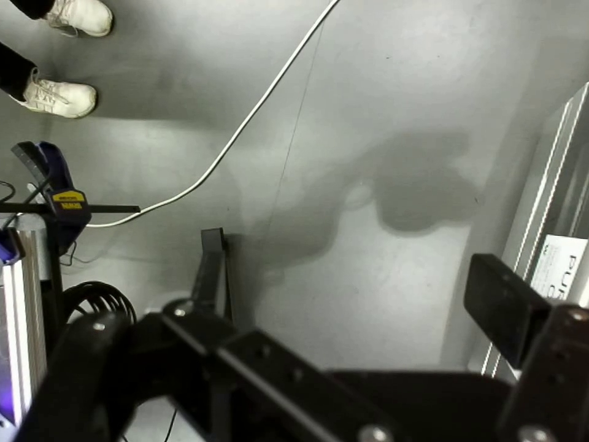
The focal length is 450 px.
I need to know which is nearer the camera, the printed sign at (x=560, y=264) or the point at (x=243, y=84). Answer: That's the printed sign at (x=560, y=264).
i need the depth for the point at (x=381, y=193) Answer: I'd estimate 1.24 m.
which is deeper the point at (x=208, y=353) or the point at (x=26, y=38) Answer: That would be the point at (x=26, y=38).
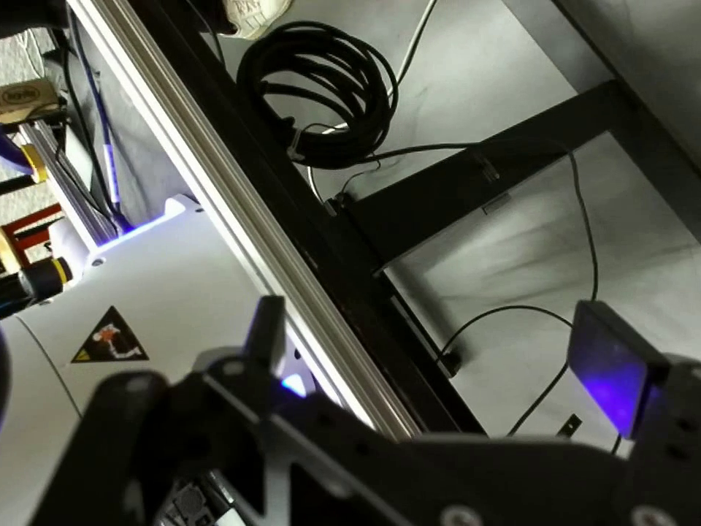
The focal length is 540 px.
I need to know which is nearer the camera, the silver metal rail at (x=198, y=175) or the point at (x=553, y=202). Answer: That's the silver metal rail at (x=198, y=175).
i need the depth for the point at (x=37, y=219) Answer: I'd estimate 2.39 m.
which is deeper the point at (x=521, y=503) or the point at (x=483, y=117) Answer: That would be the point at (x=483, y=117).
